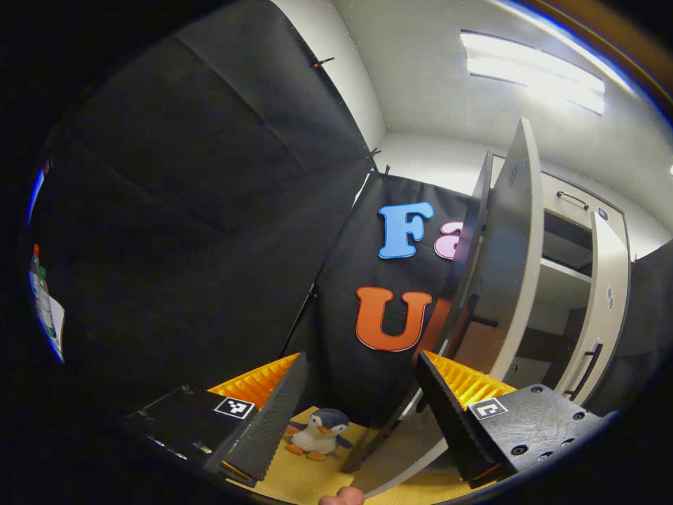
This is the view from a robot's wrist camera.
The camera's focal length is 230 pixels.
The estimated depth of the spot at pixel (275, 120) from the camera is 0.57 meters.
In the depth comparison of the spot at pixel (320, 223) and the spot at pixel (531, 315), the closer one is the spot at pixel (531, 315).
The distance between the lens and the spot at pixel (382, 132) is 2.25 meters.
